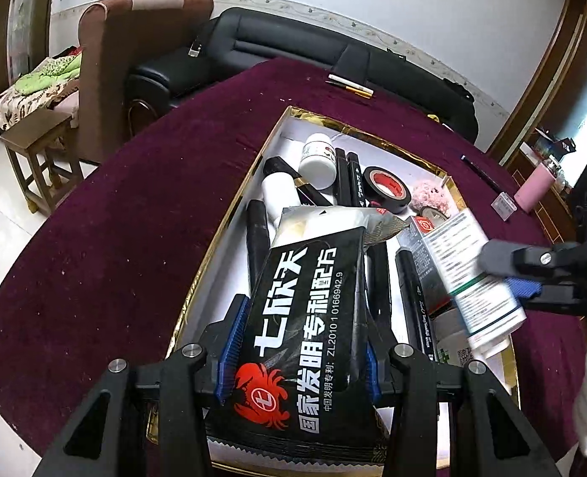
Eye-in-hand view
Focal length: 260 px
Depth reading at the black packet seen at (304,309)? Report lengths in m. 0.097
Which is nearer to us in this shot, point (435,337) or point (249,305)? point (249,305)
What depth would a depth sensor at the camera report for the white medicine box seen at (474,276)? Report lengths in m. 0.113
